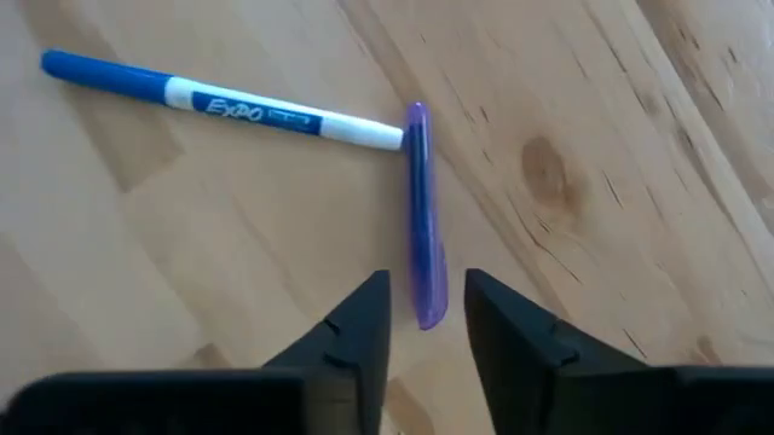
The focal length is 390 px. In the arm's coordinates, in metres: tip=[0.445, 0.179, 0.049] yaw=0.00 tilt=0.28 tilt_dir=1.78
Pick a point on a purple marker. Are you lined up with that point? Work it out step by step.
Purple marker: pixel (421, 212)
Where the gripper would land: (427, 254)
Error right in the picture ≈ -0.003 m
Error up in the picture ≈ 0.017 m
Picture right, in the arm's axes = (cos(yaw), sin(yaw)) = (cos(0.00), sin(0.00)) = (1.000, 0.000)
Picture up, in the arm's axes = (-sin(yaw), cos(yaw)) = (0.000, 1.000)
Move = error right × picture right + error up × picture up = -0.003 × (1.000, 0.000) + 0.017 × (0.000, 1.000) = (-0.003, 0.017) m
Target = tip + move = (0.445, 0.179) + (-0.003, 0.017) = (0.442, 0.196) m
Distance to move = √((-0.003)² + 0.017²) = 0.017 m
Lined up (within 0.02 m)? 0.017 < 0.02, so yes
